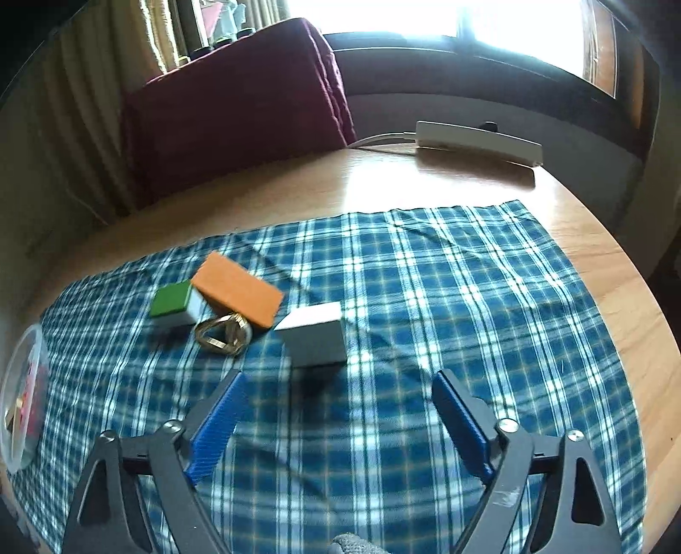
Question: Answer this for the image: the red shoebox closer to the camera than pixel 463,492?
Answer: Not in frame

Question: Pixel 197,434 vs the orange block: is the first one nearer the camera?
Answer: Yes

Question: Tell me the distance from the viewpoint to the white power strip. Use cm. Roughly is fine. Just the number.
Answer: 27

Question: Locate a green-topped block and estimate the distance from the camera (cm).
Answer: 175,303, 16 cm

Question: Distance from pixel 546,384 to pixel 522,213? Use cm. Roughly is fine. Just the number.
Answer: 17

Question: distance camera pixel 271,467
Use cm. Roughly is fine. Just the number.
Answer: 11

